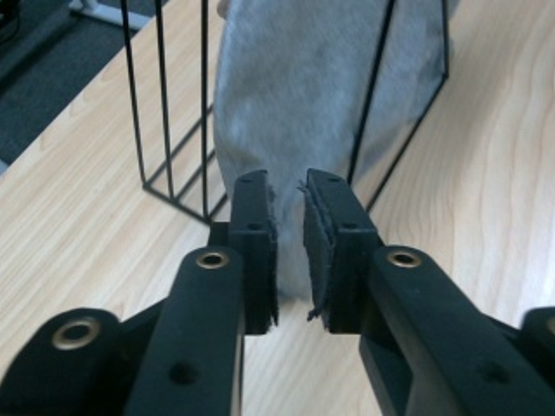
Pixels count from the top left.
Let me check the distance from the surface at (545, 217) to the surface at (108, 247).
Answer:
About 28.9 cm apart.
Tell me the distance from the camera to the surface at (108, 247).
Answer:
About 26.9 cm from the camera.
From this vantage point, how far off is the surface at (97, 44)?
Answer:
The depth is 144.0 cm.
Guess how far the surface at (99, 151) is from the lens.
Answer:
It's about 31.5 cm away.
Say the depth of the surface at (533, 97).
Answer:
About 27.5 cm from the camera.
Which one is farther, camera-wise: the surface at (61, 170) or the surface at (545, 217)?
Answer:
That would be the surface at (61, 170).
Taking depth into account, what's the distance between the surface at (533, 97) and the surface at (99, 151)?
Answer:
Somewhere around 33.9 cm.
The surface at (97, 44) to the surface at (297, 345), how far?
Answer:
Somewhere around 159.6 cm.
